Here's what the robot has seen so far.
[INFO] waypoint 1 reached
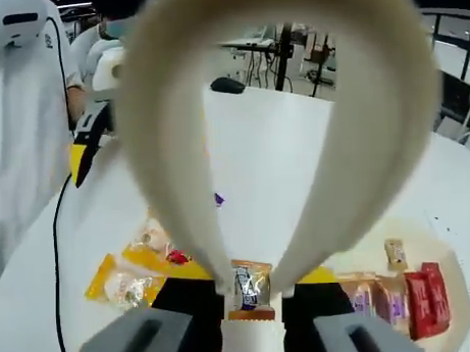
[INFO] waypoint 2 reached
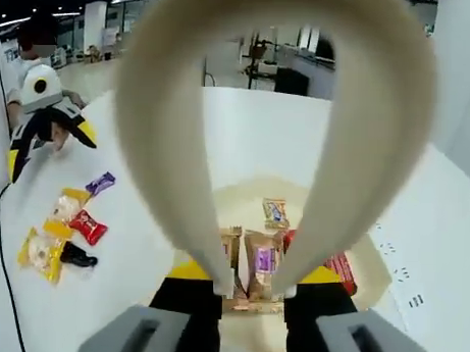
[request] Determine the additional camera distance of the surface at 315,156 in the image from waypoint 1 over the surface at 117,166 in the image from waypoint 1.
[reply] ~5.6 cm
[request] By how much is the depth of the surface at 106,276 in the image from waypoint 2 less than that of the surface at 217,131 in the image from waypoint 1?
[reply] 22.1 cm
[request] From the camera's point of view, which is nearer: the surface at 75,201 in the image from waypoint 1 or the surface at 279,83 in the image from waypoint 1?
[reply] The surface at 75,201 in the image from waypoint 1
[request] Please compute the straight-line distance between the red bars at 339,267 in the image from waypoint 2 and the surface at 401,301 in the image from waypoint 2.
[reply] ~9.8 cm
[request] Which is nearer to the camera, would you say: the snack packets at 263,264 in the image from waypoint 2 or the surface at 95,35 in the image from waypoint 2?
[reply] The snack packets at 263,264 in the image from waypoint 2
